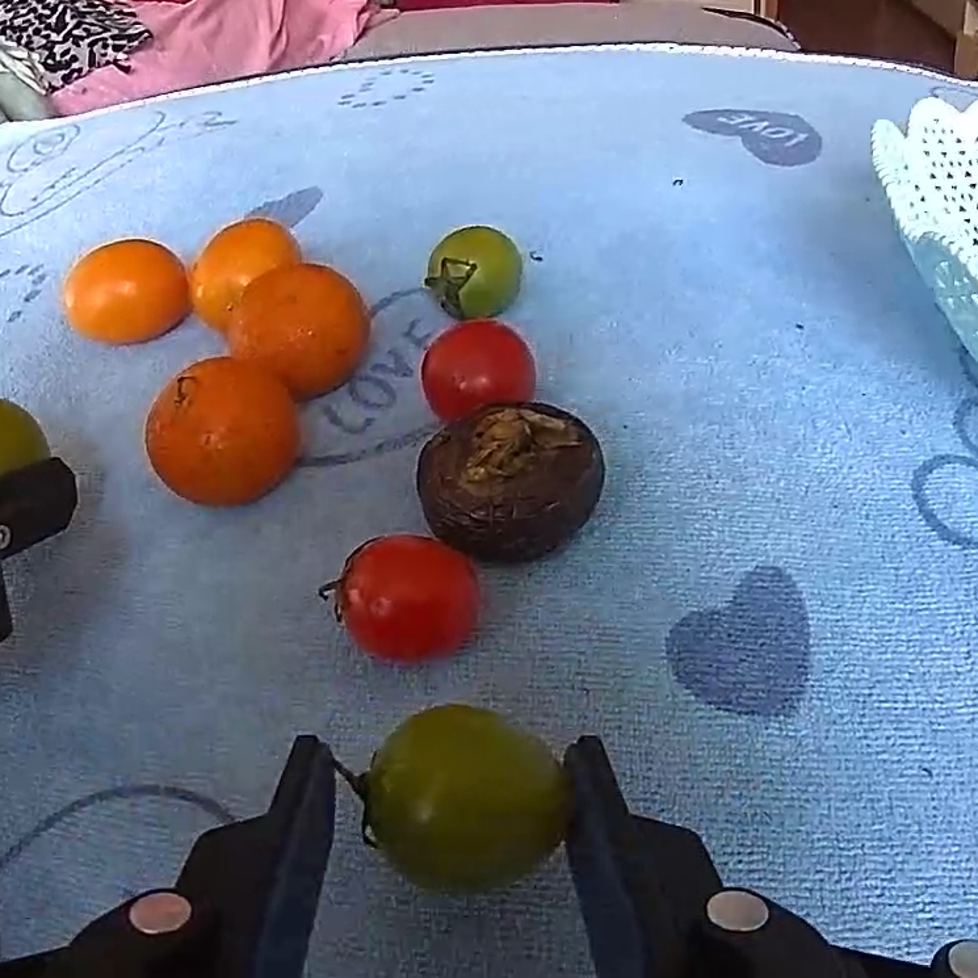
(1) Assuming the red tomato at pixel (x=475, y=365) and the green tomato at pixel (x=461, y=792) were identical in real size, which would cover fewer pixels, the green tomato at pixel (x=461, y=792) or the red tomato at pixel (x=475, y=365)? Format: JSON
Solution: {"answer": "the red tomato"}
(2) To stretch a string straight from the camera to one object, which needs the shorter string, the green tomato at pixel (x=461, y=792) or the red tomato at pixel (x=475, y=365)? Format: JSON
Solution: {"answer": "the green tomato"}
